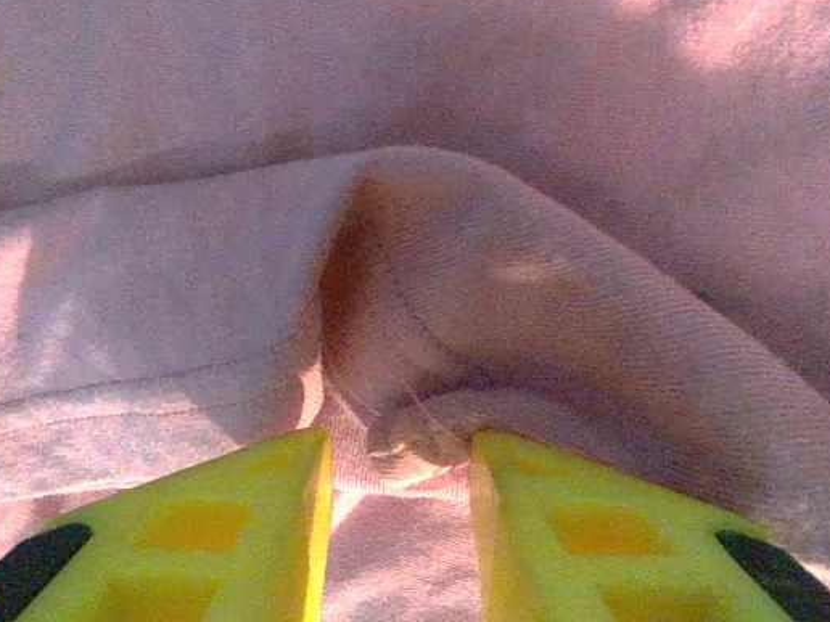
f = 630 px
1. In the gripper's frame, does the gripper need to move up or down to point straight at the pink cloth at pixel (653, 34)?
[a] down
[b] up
[b] up
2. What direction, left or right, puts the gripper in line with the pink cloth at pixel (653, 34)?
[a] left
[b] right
[b] right
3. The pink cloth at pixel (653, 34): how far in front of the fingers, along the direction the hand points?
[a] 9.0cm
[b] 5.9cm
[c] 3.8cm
[c] 3.8cm
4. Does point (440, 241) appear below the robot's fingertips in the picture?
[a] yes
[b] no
[b] no
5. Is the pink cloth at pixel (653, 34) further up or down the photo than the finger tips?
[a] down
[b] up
[b] up
